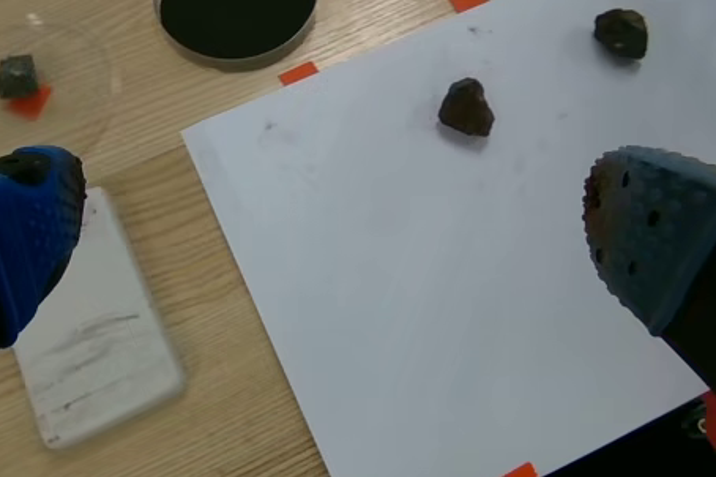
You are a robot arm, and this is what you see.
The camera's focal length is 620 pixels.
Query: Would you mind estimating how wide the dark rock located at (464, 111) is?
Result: 25 mm.
